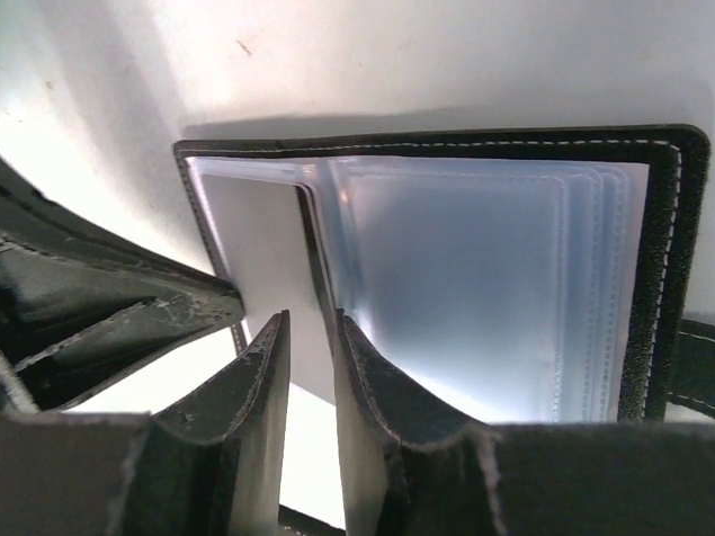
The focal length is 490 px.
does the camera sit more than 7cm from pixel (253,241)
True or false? true
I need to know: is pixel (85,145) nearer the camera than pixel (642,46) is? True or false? false
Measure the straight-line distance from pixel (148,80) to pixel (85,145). 7.7cm
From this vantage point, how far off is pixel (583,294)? 11.0cm
